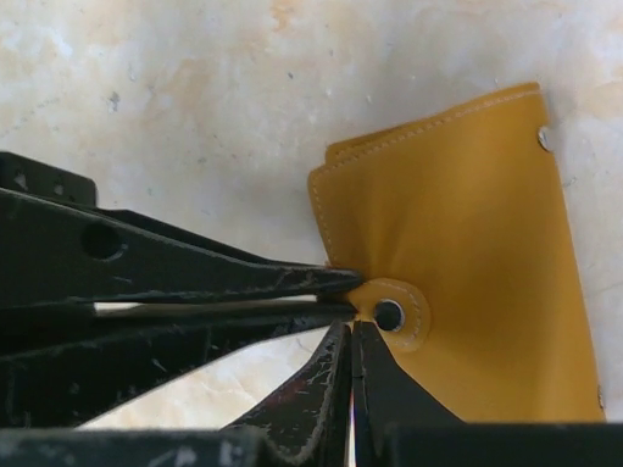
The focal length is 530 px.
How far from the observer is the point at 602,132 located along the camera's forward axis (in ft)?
0.464

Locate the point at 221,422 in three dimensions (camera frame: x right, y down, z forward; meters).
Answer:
(-0.036, 0.078, 0.218)

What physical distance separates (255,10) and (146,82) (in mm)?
55

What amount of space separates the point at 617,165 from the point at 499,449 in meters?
0.136

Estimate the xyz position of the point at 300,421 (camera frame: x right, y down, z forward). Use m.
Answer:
(-0.002, 0.028, 0.078)

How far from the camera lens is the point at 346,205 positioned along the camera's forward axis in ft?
0.541

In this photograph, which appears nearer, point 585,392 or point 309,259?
point 585,392

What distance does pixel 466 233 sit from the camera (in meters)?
0.146

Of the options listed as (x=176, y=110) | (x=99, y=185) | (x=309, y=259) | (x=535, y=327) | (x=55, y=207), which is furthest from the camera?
(x=99, y=185)

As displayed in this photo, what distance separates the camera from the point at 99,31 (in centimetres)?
22.5

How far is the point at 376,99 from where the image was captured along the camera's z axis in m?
0.172

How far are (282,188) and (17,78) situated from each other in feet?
0.465

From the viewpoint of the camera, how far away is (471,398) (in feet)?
0.492

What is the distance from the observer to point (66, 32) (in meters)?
0.233

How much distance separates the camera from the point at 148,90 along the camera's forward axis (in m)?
0.216

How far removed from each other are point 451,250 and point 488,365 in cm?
3.5

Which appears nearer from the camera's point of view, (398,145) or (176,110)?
(398,145)

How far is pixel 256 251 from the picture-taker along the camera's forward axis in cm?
20.0

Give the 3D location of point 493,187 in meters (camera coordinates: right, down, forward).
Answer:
(0.051, -0.013, 0.143)

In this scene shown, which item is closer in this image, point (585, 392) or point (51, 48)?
point (585, 392)

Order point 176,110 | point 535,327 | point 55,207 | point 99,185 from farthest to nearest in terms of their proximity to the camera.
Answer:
point 99,185, point 176,110, point 535,327, point 55,207

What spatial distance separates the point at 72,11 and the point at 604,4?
201 millimetres
